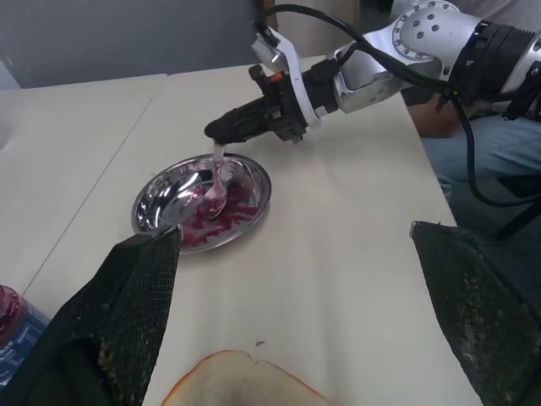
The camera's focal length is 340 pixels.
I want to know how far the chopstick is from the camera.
I don't see any chopstick in this image.

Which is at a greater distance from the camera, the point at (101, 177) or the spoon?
The point at (101, 177).

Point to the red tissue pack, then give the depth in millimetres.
I can't find the red tissue pack in this picture.

